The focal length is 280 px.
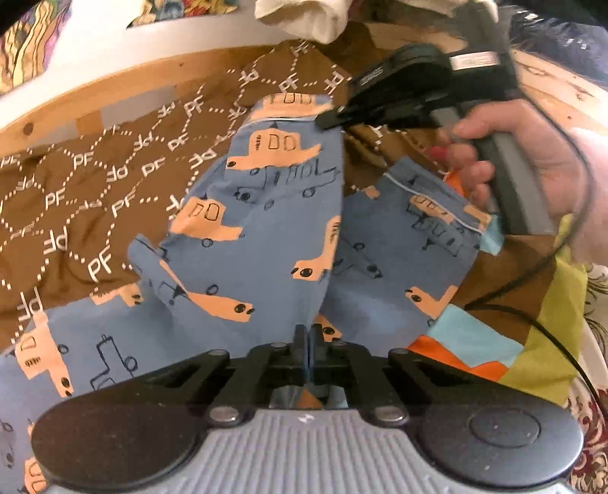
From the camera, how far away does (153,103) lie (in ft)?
1.047

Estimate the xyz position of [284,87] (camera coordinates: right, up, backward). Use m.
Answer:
(-0.029, 0.222, -0.305)

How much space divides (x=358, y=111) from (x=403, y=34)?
15.12 inches

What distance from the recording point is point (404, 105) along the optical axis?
0.634 ft

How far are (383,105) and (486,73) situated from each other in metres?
0.097

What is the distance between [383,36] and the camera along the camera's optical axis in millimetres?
346

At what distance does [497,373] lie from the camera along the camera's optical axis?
149 millimetres

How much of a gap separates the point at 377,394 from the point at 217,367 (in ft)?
0.167

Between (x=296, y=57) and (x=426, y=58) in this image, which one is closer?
(x=426, y=58)

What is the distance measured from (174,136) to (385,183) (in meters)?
0.243

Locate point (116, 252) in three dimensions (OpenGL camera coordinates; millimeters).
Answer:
(-141, 9, -174)

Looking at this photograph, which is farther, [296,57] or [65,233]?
[296,57]

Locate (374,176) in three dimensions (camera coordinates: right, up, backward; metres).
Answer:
(0.064, 0.084, -0.257)

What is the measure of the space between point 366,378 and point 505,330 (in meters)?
0.161

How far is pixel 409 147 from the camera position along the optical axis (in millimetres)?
261

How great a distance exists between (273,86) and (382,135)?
16.2 centimetres

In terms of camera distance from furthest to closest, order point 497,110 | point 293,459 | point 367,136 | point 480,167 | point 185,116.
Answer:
point 185,116, point 367,136, point 480,167, point 497,110, point 293,459

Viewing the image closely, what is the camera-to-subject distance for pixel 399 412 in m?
0.061

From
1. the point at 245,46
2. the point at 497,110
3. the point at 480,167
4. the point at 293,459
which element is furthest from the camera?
the point at 245,46

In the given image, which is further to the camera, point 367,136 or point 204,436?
point 367,136

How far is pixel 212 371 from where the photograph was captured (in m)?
0.081

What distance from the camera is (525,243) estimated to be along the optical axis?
8.07 inches

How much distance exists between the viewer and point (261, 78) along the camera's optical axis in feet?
1.050
